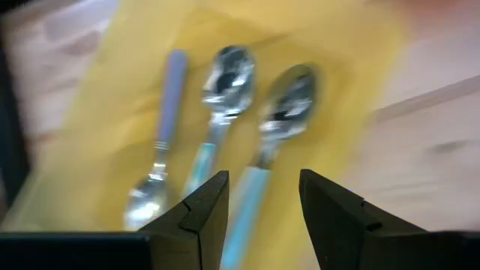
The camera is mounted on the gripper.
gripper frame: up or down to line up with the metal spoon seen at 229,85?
You'd move up.
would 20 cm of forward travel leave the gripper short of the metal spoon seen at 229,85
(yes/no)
no
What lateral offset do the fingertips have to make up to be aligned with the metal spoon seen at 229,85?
Looks like 0.02 m to the left.
